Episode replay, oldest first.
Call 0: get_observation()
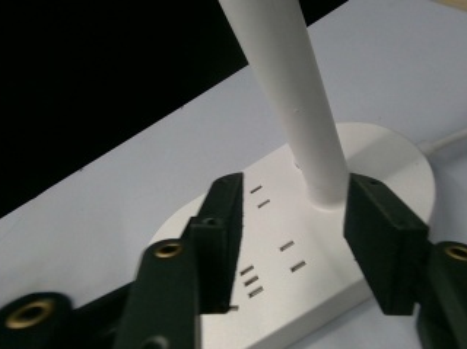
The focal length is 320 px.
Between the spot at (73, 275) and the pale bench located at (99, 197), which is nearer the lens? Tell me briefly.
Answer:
I'd say the spot at (73, 275).
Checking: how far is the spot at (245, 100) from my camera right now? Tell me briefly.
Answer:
Estimated at 308 mm.
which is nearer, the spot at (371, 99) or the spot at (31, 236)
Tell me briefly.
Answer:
That would be the spot at (371, 99).
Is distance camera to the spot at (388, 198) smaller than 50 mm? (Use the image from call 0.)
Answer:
No
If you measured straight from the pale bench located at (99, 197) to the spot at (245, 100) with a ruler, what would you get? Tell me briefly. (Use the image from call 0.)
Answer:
They're about 167 mm apart.
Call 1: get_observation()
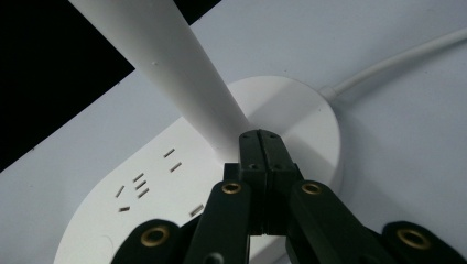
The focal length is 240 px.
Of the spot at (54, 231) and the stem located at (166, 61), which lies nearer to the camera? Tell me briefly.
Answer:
the stem located at (166, 61)
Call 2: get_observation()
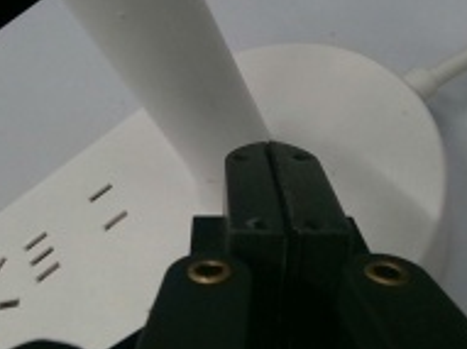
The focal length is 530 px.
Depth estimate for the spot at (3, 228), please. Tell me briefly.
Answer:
168 mm.
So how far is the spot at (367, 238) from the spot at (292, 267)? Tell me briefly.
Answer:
About 60 mm.
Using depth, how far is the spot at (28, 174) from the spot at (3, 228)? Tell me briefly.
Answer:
It comes to 60 mm.
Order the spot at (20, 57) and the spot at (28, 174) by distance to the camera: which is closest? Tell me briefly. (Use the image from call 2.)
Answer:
The spot at (28, 174) is nearer.
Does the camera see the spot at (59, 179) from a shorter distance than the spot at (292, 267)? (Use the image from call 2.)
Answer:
No
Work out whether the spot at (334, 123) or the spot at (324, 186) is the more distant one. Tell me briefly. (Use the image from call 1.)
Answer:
I'd go with the spot at (334, 123).
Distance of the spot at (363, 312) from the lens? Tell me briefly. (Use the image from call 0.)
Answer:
Roughly 157 mm.
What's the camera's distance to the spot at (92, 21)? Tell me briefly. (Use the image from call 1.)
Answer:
Estimated at 64 mm.
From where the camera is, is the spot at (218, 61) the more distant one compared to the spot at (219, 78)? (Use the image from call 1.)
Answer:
Yes
